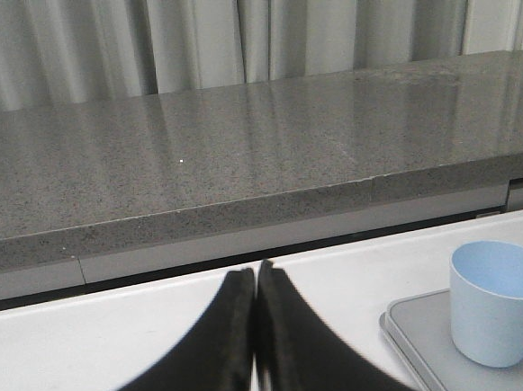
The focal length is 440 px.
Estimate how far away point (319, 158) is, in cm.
62.9
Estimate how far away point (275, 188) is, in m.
0.55
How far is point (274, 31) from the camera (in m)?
1.08
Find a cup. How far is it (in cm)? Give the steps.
Position in the image: (494, 274)
Edge pixels: (495, 241), (495, 367)
Size in pixels = 367 - 241 = 126 px
Physical size ≈ 10.0 cm
Depth = focal length · physical size / size in pixels = 440 · 10.0 / 126 = 34.9 cm
